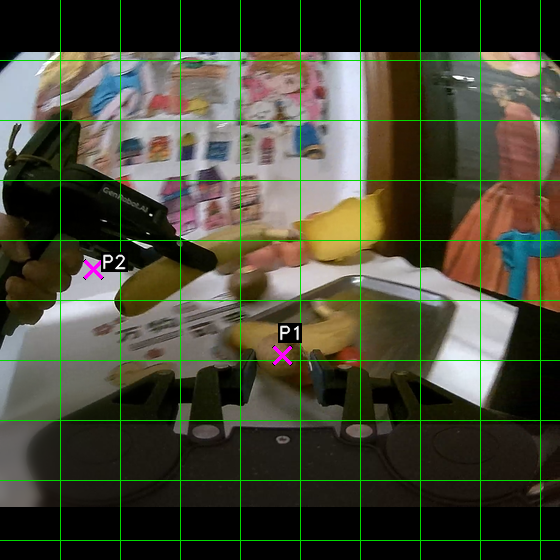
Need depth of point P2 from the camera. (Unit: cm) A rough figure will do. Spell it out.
Thirty-seven centimetres
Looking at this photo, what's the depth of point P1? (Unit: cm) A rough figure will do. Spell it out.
Fourteen centimetres
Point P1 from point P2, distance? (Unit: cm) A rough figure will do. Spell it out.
Forty-one centimetres
